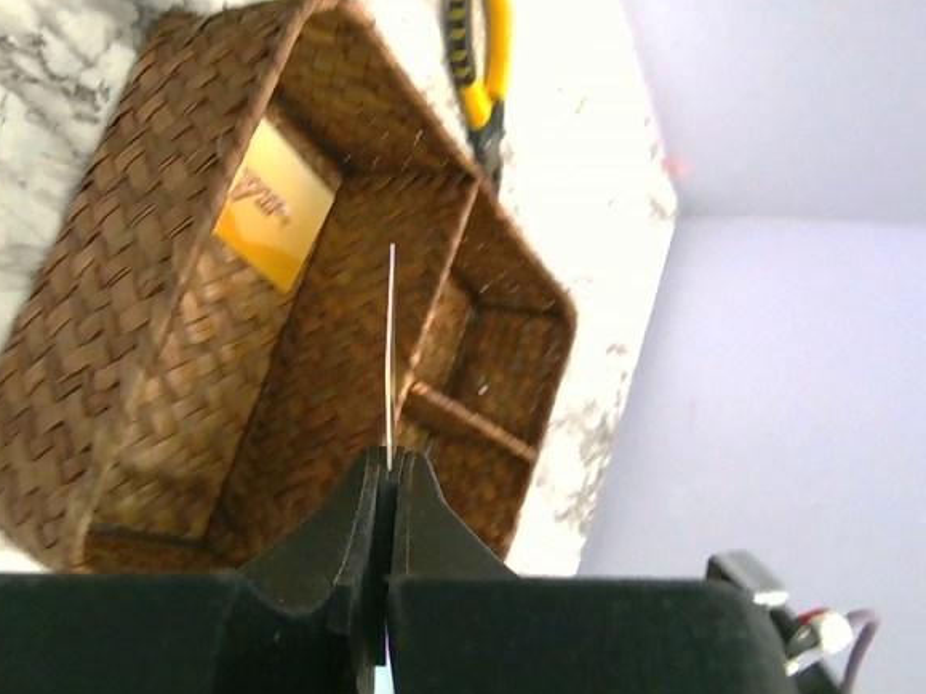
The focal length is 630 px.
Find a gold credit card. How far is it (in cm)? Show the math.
Pixel: (277, 205)
Edge pixels: (249, 261), (299, 156)
Size in pixels = sqrt((299 - 249)**2 + (261 - 156)**2) = 116 px
Actual size ~ 5.3 cm
Distance from the camera = focal length * actual size / size in pixels = 630 * 5.3 / 116 = 28.8 cm
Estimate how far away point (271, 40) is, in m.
0.180
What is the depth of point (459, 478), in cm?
38.8
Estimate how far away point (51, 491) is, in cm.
16.4
